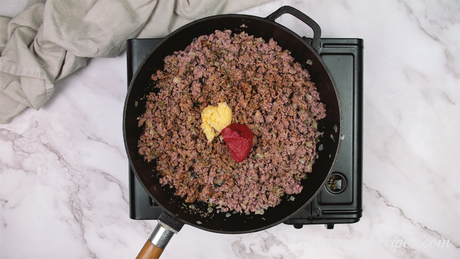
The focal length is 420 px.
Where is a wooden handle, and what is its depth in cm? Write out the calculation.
Pixel: (150, 251)
Edges: (137, 254), (163, 249)
Apparent size = sqrt((163 - 137)^2 + (254 - 249)^2) = 26 px
Actual size: about 3.7 cm
Depth = focal length * actual size / apparent size = 420 * 3.7 / 26 = 59.8 cm
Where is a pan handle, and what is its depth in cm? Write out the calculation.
Pixel: (302, 18)
Edges: (279, 8), (320, 36)
Apparent size = sqrt((320 - 279)^2 + (36 - 8)^2) = 50 px
Actual size: about 6.9 cm
Depth = focal length * actual size / apparent size = 420 * 6.9 / 50 = 58.0 cm
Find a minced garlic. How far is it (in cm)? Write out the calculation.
Pixel: (215, 119)
Edges: (206, 137), (225, 103)
Apparent size = sqrt((225 - 206)^2 + (137 - 103)^2) = 39 px
Actual size: about 5.8 cm
Depth = focal length * actual size / apparent size = 420 * 5.8 / 39 = 62.5 cm
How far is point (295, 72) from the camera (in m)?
0.63
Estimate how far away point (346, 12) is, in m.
0.72
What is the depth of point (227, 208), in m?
0.64
